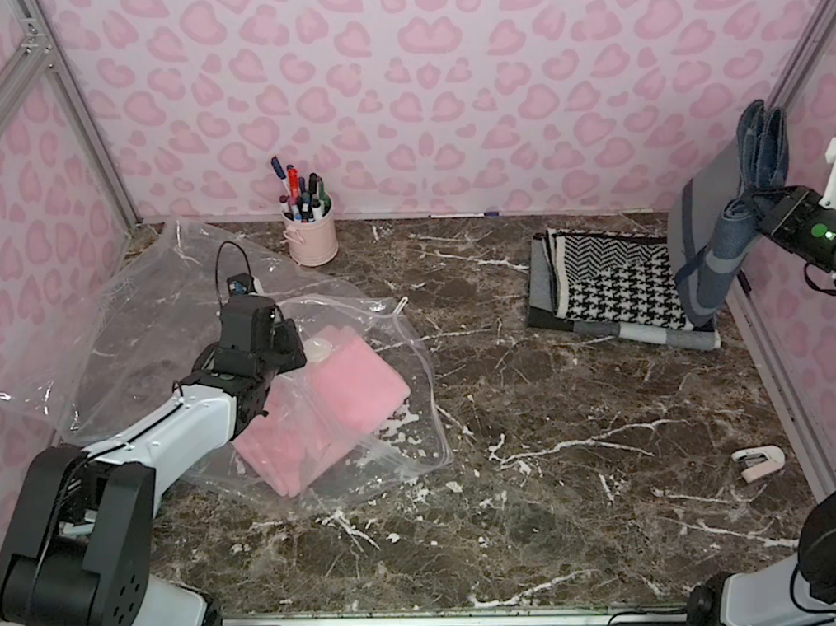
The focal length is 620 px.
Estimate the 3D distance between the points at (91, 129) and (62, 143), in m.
0.06
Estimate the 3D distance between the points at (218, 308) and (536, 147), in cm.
69.9
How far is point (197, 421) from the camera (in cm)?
58.8
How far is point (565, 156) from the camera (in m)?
1.17
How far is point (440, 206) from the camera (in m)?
1.26
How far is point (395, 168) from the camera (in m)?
1.19
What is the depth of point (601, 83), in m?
1.05
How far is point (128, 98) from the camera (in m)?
1.06
